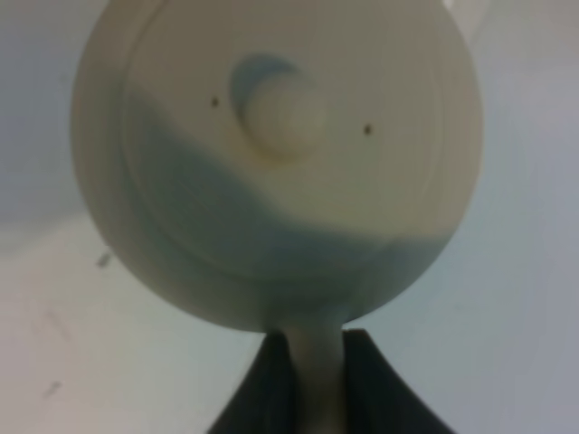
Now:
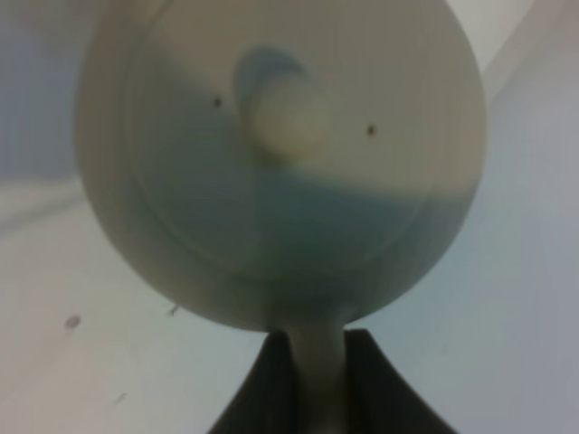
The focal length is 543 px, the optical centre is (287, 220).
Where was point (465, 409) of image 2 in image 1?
[502, 387]
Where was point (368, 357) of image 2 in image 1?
on the gripper
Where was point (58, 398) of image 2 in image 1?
out of view
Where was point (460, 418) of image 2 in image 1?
[496, 398]
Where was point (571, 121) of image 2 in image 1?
out of view
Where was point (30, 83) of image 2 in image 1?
out of view
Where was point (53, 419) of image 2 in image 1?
out of view
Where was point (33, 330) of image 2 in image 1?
out of view
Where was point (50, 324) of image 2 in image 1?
out of view
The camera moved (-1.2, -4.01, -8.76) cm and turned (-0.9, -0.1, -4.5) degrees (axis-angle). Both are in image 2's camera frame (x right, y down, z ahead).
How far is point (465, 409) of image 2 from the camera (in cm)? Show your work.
In image 1: (502, 387)
Lens distortion: small
Without the rotation = (502, 387) rotated by (0.9, 0.1, 4.5) degrees = (489, 394)
Shift in x = 489 - 465 = 24 px
Pixels from centre = 489 - 287 = 202 px
Depth = (focal length * move right - pixels from centre * move ahead) / shift = (543 * (-1.2) - 202 * (-8.76)) / 24 = (-651.6 - (-1769.52)) / 24 = 1117.92 / 24 = 46.6 cm
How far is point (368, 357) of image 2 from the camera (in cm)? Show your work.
In image 1: it moves with the camera, so can't triangulate
Depth by eye ≈ 10.1 cm
